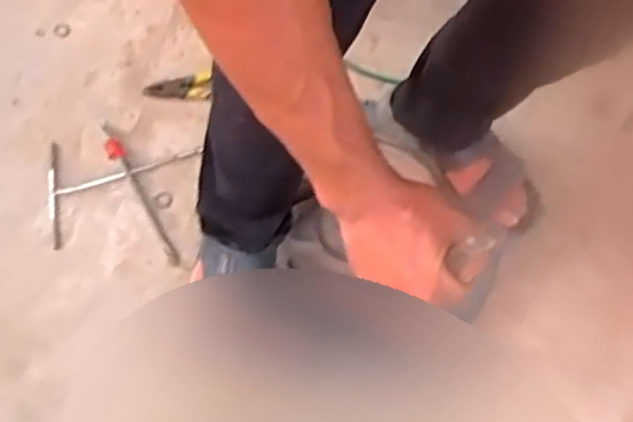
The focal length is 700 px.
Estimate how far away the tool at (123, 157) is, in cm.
110.0
